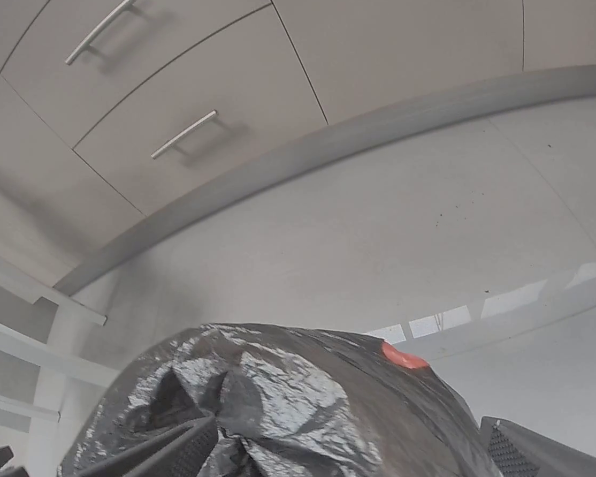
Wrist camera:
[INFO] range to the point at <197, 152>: 53.3cm
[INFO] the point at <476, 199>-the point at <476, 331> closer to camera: The point at <476, 331>
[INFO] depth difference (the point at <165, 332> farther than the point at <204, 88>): 10.0cm
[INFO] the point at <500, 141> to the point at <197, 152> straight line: 58.8cm
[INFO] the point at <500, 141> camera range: 44.7cm
